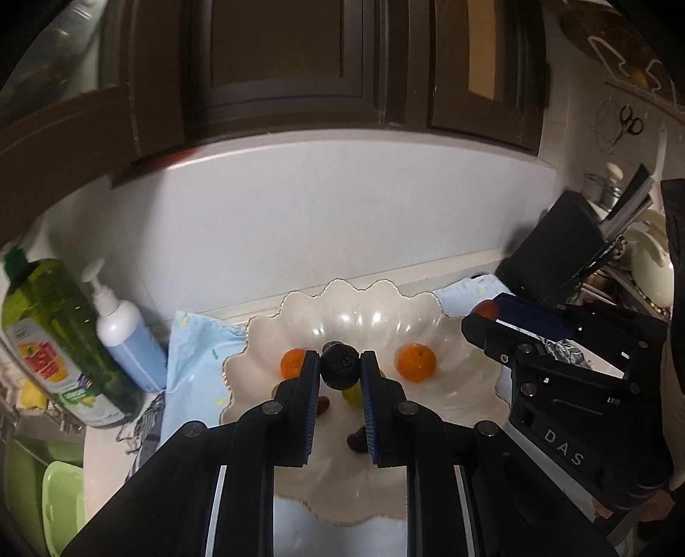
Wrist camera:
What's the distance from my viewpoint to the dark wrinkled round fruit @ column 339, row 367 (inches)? 4.7in
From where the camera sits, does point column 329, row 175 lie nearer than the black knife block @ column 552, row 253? Yes
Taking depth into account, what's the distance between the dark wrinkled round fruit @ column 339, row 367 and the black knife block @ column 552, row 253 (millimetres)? 414mm
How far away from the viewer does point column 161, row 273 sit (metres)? 0.255m
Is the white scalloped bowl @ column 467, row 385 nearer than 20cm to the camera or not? No
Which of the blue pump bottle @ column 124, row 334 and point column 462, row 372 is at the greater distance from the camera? Point column 462, row 372
